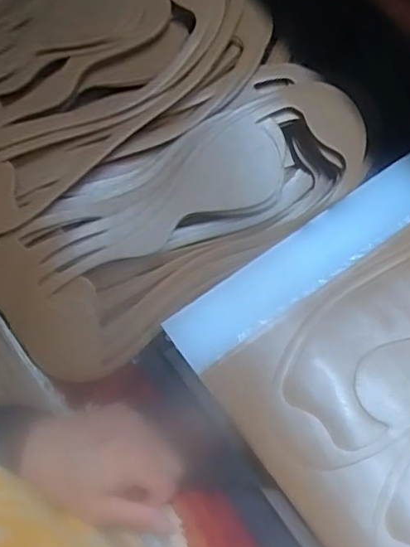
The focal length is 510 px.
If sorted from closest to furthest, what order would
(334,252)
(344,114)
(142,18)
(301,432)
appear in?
(301,432)
(334,252)
(344,114)
(142,18)

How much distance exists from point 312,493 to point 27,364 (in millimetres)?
239

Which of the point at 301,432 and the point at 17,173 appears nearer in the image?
the point at 301,432

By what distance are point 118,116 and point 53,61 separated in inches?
2.72

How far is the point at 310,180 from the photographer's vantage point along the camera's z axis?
17.22 inches

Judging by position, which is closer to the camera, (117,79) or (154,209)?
(154,209)

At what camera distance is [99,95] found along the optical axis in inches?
18.23

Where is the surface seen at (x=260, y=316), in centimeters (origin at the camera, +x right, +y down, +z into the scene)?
(4.0, 3.1, 35.6)

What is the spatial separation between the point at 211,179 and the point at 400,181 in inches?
5.62

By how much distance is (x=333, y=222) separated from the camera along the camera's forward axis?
38.2 cm

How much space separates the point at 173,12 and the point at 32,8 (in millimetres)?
140

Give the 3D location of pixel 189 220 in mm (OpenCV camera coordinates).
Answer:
(-8, -36, 419)

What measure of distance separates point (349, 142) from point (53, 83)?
0.239 meters

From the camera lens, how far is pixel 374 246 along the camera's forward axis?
0.370m

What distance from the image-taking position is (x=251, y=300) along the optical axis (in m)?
0.362

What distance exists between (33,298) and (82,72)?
0.184m

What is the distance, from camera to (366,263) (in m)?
0.365

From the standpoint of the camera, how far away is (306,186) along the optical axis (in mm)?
437

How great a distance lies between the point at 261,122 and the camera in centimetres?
41.2

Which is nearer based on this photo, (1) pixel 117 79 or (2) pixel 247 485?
(2) pixel 247 485

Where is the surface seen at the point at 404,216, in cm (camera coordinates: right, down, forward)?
(15.0, -4.1, 37.5)

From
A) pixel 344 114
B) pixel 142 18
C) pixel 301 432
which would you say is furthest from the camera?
pixel 142 18

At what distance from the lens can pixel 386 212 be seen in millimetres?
378
